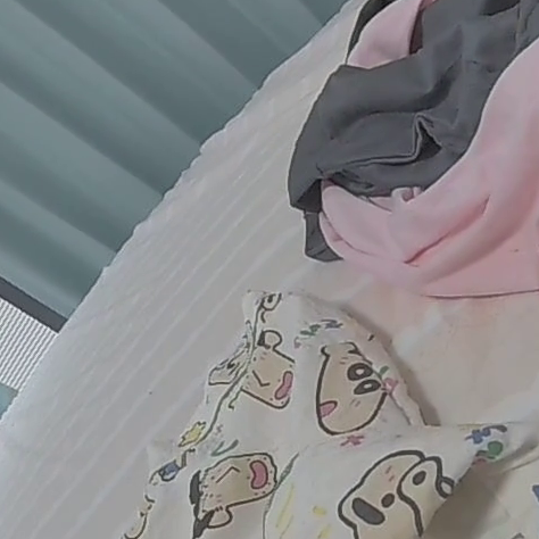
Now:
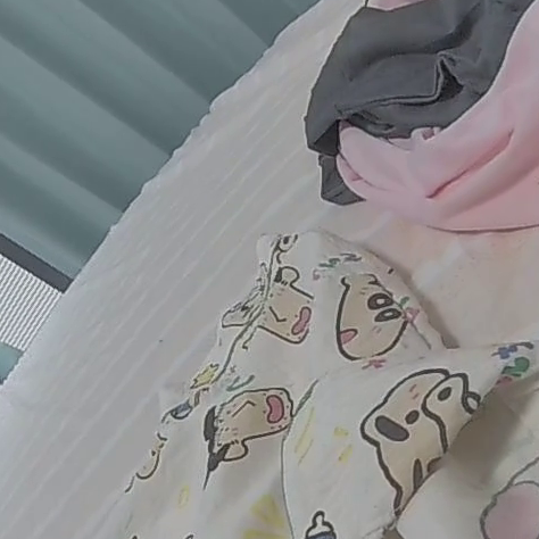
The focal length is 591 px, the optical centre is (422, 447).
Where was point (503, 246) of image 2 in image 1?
[480, 313]
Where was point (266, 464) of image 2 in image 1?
[250, 533]
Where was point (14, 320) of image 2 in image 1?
[7, 359]
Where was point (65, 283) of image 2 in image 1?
[58, 323]
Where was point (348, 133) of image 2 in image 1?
[330, 192]
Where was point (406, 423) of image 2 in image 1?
[382, 506]
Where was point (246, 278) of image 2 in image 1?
[231, 334]
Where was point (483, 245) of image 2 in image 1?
[462, 312]
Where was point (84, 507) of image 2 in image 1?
out of view
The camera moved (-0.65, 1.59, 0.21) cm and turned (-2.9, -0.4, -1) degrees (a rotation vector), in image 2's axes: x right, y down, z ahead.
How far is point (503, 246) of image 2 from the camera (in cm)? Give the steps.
Match in image 1: (480, 313)
Lens distortion: too large to triangulate
Depth by eye ~ 24.0 cm
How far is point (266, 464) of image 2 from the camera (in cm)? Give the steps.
Match in image 1: (250, 533)
Lens distortion: small
Corrected for the turn = (250, 533) rotated by (2.9, 0.4, 1) degrees = (254, 500)
Parallax in y = 500 - 464 = 36 px
Pixels from centre = 500 - 447 = 53 px
Depth = (focal length * move down - pixels from centre * move ahead) / parallax = (591 * 1.59 - 53 * 0.21) / 36 = (939.69 - 11.13) / 36 = 928.56 / 36 = 25.8 cm
